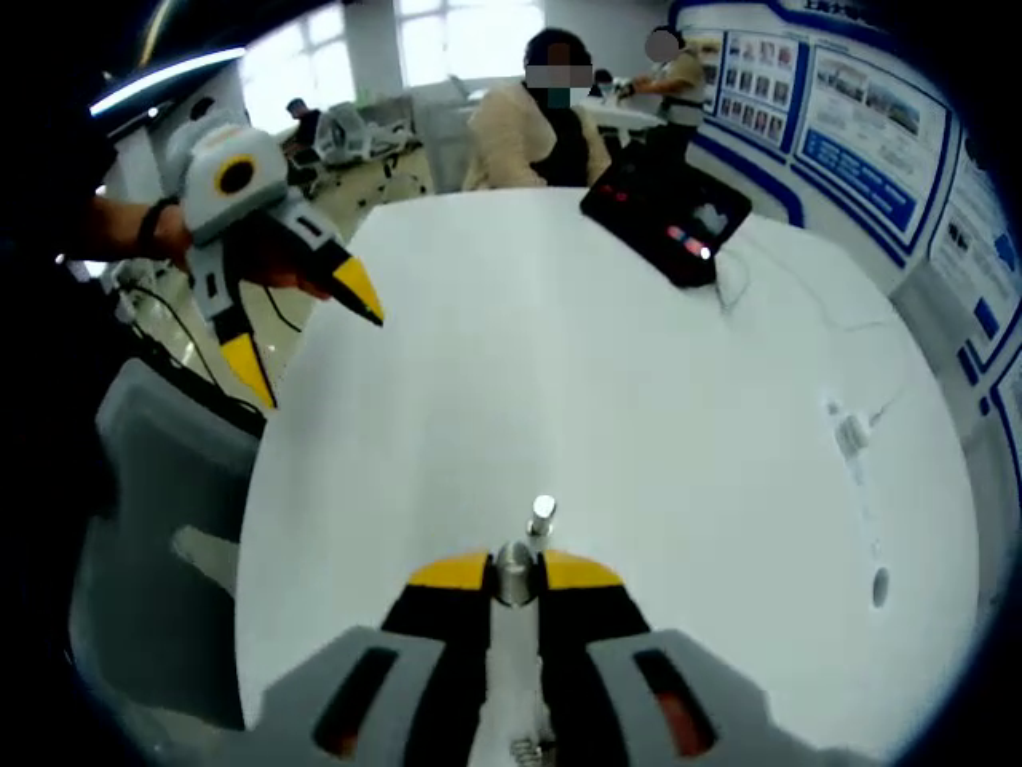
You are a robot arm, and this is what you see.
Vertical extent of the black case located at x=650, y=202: 10.6 cm
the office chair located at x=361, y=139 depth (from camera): 168.6 cm
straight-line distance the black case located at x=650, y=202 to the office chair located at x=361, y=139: 242.1 cm
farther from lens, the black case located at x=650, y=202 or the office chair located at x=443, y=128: The office chair
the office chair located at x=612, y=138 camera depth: 139.3 cm
